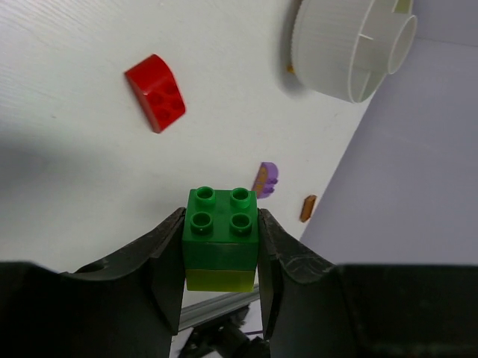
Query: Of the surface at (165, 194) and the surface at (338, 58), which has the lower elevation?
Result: surface at (165, 194)
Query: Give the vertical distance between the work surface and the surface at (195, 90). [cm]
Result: 0.0
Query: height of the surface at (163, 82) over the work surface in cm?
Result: 1.8
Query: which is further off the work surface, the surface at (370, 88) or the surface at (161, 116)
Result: surface at (370, 88)
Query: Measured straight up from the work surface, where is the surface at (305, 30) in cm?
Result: 3.5
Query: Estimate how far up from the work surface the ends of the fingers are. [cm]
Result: 14.8
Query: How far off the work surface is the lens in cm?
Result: 22.5
